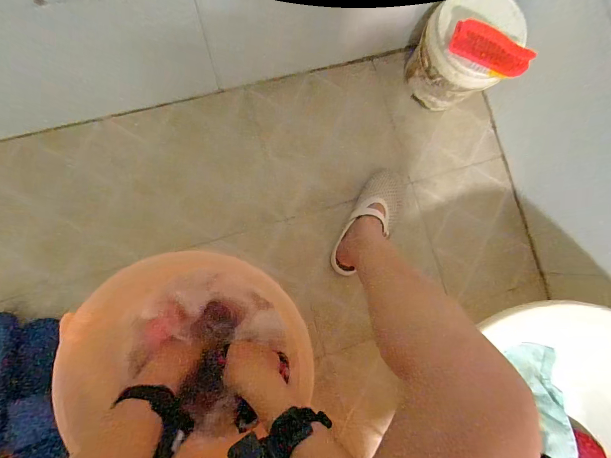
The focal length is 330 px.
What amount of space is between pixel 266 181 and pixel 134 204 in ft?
0.92

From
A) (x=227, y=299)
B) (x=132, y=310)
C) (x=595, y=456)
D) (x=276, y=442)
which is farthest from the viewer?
(x=595, y=456)

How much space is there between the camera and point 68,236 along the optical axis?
668 millimetres

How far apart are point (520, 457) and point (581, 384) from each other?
49.3cm

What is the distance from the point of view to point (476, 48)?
571mm

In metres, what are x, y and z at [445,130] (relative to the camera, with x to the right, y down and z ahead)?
(0.330, -0.232, 0.775)

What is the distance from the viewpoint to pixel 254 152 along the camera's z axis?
2.365ft

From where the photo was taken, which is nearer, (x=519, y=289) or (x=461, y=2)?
(x=461, y=2)

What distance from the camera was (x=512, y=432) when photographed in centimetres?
32.8

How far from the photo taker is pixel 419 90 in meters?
0.75

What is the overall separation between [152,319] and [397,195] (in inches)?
21.17

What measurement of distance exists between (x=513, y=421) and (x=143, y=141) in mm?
760

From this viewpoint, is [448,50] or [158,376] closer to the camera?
[158,376]

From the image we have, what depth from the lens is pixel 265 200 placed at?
0.72m

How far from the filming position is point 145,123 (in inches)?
27.28

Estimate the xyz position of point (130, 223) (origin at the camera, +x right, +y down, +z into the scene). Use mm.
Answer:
(-366, -11, 701)

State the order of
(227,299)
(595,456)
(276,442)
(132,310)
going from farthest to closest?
(595,456) → (227,299) → (132,310) → (276,442)

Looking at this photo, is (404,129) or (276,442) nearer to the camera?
(276,442)

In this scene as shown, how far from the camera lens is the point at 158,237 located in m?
0.71

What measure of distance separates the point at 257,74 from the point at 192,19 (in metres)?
0.15

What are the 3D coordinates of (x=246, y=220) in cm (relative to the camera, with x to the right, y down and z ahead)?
(-12.7, -1.9, 71.7)

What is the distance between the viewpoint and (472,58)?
0.58 metres

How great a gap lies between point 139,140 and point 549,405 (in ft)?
3.36
